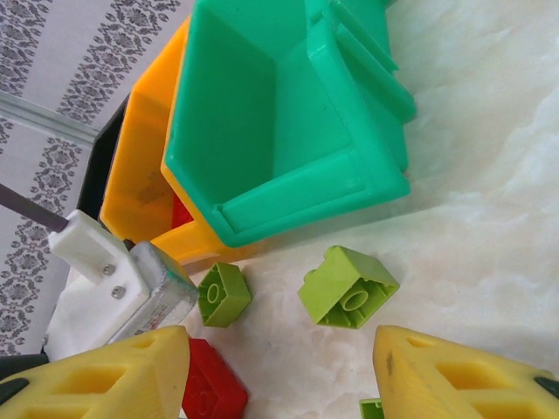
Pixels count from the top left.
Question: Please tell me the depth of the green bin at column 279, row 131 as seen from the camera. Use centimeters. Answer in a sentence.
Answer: In camera coordinates, the green bin at column 279, row 131 has a depth of 25.7 centimeters.

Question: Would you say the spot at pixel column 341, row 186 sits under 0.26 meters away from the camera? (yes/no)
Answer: yes

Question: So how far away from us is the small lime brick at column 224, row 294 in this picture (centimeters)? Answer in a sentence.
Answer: The range from the camera to the small lime brick at column 224, row 294 is 23.0 centimeters.

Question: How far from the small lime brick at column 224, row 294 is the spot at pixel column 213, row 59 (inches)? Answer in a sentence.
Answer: Measured in 3D, the distance from the spot at pixel column 213, row 59 to the small lime brick at column 224, row 294 is 6.3 inches.

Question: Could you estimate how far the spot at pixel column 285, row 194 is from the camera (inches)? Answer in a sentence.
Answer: Along the camera's viewing axis, the spot at pixel column 285, row 194 is 6.9 inches out.

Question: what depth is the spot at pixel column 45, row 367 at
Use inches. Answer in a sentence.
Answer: In camera coordinates, the spot at pixel column 45, row 367 has a depth of 2.7 inches.

